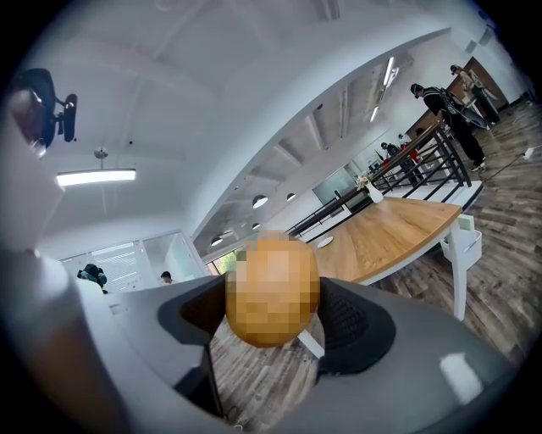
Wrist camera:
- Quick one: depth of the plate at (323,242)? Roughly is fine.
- Approximately 108 cm
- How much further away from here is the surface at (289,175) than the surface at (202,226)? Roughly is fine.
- Approximately 442 cm
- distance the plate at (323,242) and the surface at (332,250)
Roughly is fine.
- Approximately 28 cm
